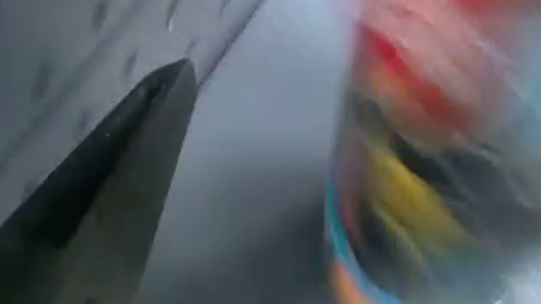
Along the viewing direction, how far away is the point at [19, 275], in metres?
about 0.082 m
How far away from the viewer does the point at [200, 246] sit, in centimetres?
about 21.2 cm
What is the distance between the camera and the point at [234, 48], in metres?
about 0.247 m
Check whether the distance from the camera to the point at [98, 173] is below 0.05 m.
no
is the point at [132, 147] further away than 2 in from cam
yes
